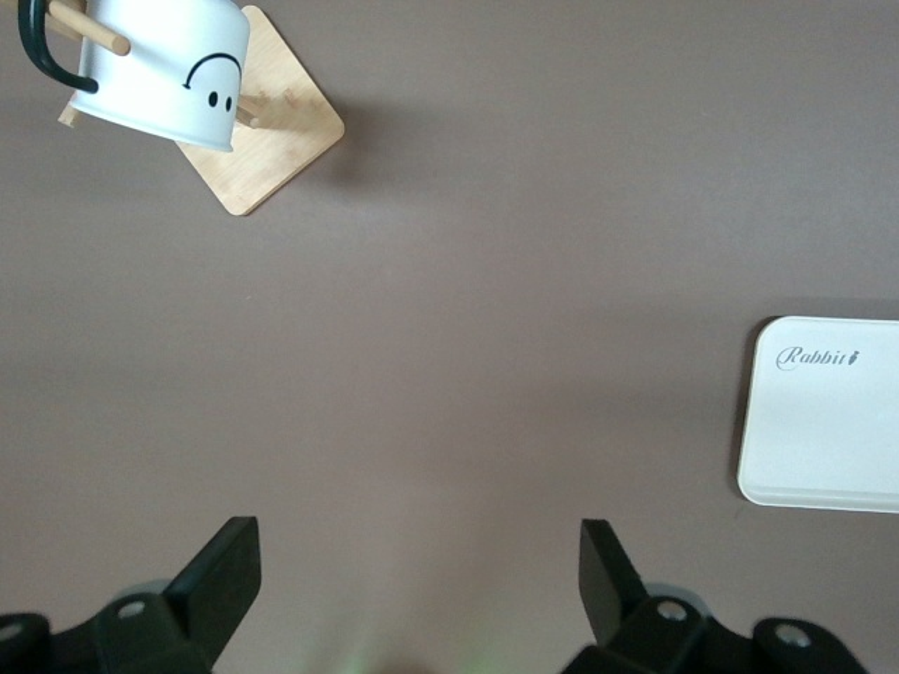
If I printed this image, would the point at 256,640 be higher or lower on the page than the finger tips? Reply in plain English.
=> The point at 256,640 is lower in the image.
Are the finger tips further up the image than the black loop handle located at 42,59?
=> No.
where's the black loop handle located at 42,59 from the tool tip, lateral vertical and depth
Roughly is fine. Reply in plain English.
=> In the end effector's own frame, reaching the black loop handle located at 42,59 takes a move of 21 centimetres left, 20 centimetres up and 15 centimetres forward.
